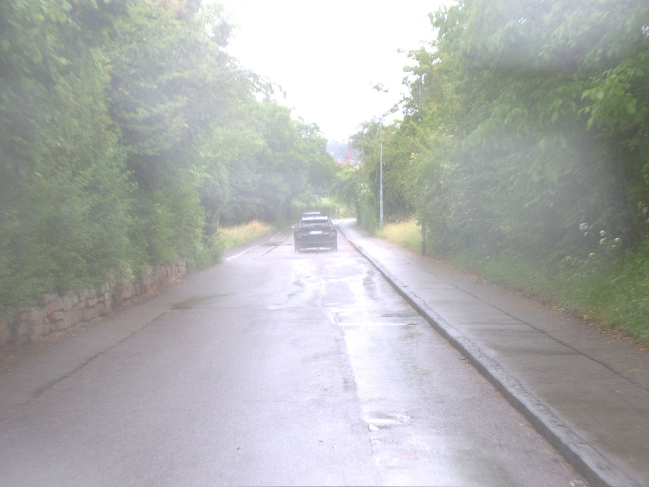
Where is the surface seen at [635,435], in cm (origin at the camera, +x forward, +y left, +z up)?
(909, -204, -125)

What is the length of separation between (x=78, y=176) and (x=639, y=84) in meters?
6.76

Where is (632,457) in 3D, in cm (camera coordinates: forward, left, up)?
(827, -184, -126)

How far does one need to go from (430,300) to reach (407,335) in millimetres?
5400

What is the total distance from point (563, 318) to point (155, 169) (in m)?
8.05

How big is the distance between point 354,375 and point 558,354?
2086 millimetres

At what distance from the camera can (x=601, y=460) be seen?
8230mm

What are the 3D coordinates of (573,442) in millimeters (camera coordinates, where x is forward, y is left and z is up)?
(8878, -1595, -1261)

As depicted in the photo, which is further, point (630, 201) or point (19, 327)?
point (630, 201)

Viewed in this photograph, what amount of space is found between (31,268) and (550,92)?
22.2 feet

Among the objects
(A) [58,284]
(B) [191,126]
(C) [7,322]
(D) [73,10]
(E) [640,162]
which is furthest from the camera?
(B) [191,126]

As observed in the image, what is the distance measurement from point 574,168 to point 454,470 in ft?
36.0

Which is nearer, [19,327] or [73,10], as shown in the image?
[73,10]

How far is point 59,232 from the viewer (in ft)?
52.9

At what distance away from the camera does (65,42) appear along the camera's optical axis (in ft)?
38.0

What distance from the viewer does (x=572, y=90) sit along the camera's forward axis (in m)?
17.2

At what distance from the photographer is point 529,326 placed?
57.8ft

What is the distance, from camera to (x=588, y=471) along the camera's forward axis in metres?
8.10

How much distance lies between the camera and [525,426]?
404 inches

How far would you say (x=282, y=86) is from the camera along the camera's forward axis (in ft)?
80.5

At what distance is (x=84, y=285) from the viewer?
58.1 ft

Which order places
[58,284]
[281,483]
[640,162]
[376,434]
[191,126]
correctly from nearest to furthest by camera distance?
[281,483], [376,434], [58,284], [640,162], [191,126]

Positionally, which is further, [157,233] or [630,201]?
[157,233]
